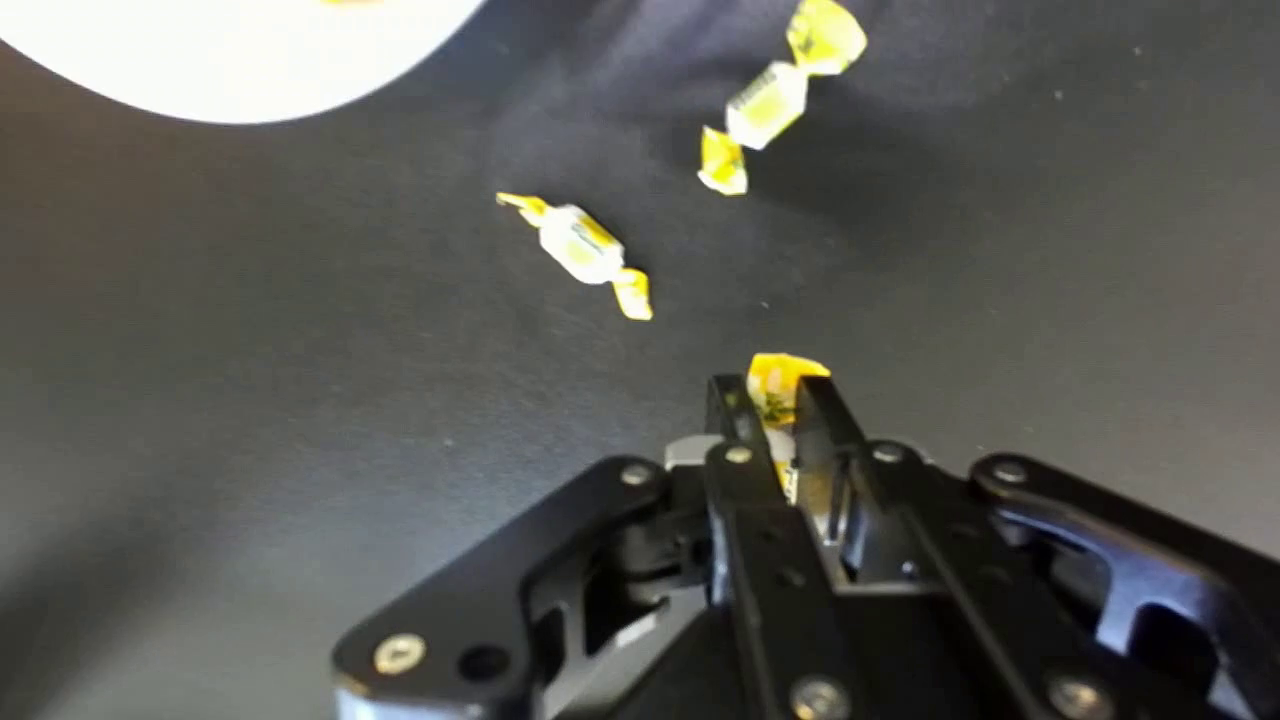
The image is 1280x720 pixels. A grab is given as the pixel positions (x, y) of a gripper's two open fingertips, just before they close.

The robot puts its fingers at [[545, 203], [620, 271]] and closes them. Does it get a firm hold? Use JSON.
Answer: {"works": false, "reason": "too_narrow"}

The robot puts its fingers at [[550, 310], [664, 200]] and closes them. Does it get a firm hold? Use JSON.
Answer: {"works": true}

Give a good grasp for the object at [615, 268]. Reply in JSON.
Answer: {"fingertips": [[558, 287], [634, 205]]}

